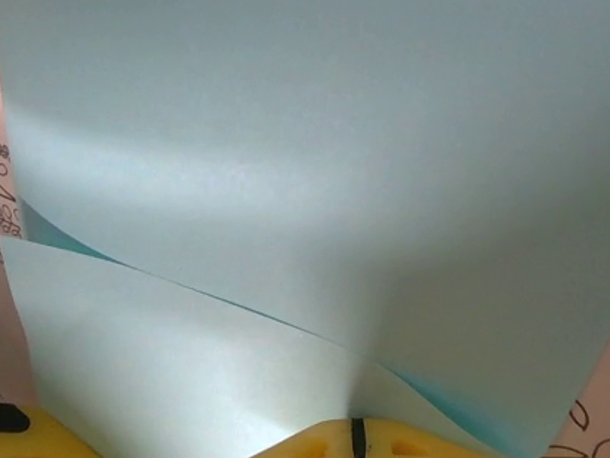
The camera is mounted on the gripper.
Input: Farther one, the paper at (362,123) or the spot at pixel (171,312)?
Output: spot at pixel (171,312)
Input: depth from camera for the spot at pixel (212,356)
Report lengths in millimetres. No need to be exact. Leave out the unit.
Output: 102
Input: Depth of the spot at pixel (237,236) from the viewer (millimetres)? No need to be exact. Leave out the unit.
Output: 89
